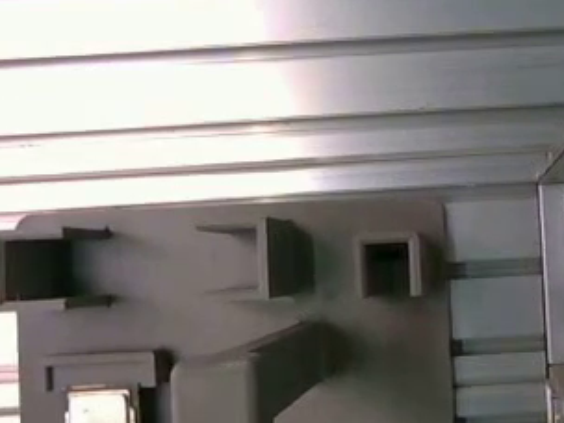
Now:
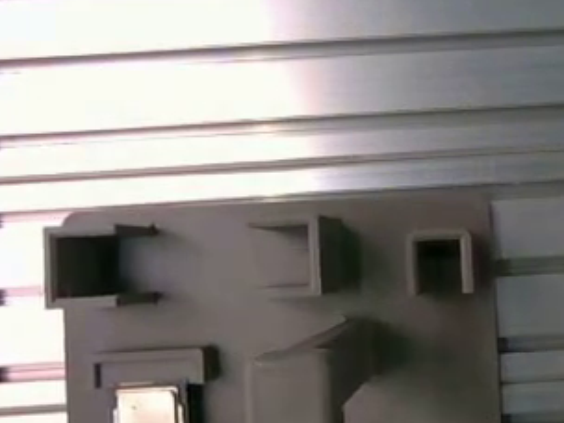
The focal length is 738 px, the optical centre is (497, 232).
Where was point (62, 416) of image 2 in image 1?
[15, 419]
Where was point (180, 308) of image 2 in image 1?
[134, 311]
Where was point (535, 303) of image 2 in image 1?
[489, 306]
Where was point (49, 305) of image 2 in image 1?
out of view
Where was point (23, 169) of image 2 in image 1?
out of view
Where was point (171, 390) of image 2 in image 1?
[123, 393]
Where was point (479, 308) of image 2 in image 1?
[433, 311]
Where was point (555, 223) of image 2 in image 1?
[510, 226]
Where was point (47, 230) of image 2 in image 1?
out of view
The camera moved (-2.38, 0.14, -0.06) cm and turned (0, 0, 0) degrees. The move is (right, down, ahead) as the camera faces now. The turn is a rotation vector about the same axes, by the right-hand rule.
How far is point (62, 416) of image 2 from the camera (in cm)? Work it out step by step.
In image 1: (15, 419)
Lens distortion: too large to triangulate
Estimated depth ≈ 37.7 cm
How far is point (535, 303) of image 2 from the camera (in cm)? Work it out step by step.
In image 1: (489, 306)
Lens distortion: small
Without the rotation = (489, 306) rotated by (0, 0, 0) degrees = (489, 306)
Shift in x = 489 - 535 = -46 px
Pixels from centre = 489 - 497 = -8 px
Depth = (focal length * move right - pixels from centre * move ahead) / shift = (738 * (-2.38) - (-8) * (-0.06)) / (-46) = (-1756.44 - 0.48) / (-46) = -1756.92 / (-46) = 38.2 cm
